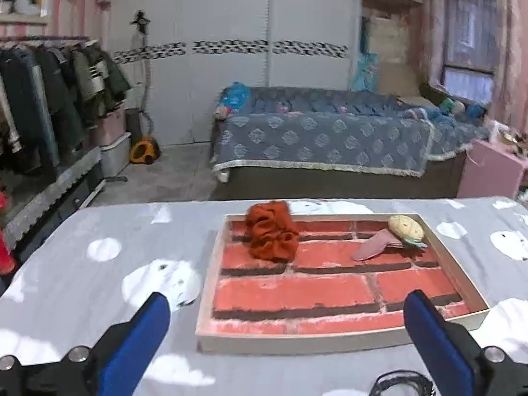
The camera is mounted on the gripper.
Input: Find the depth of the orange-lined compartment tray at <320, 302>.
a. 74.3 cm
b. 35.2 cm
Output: b. 35.2 cm
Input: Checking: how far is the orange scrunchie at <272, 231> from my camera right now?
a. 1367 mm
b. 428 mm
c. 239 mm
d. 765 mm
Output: b. 428 mm
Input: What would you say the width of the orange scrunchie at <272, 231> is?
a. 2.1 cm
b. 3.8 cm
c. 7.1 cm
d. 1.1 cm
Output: c. 7.1 cm
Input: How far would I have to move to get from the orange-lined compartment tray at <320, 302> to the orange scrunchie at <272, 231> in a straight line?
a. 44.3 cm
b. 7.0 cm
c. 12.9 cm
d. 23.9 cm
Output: c. 12.9 cm
